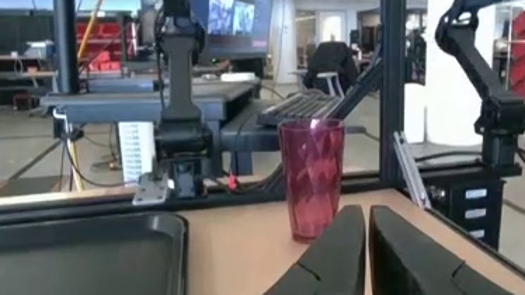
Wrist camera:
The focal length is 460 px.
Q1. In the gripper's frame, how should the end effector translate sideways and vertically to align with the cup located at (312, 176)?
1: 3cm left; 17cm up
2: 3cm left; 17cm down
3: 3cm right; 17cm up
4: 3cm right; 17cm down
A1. 2

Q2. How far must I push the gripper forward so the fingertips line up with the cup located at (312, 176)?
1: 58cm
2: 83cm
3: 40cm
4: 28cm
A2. 3

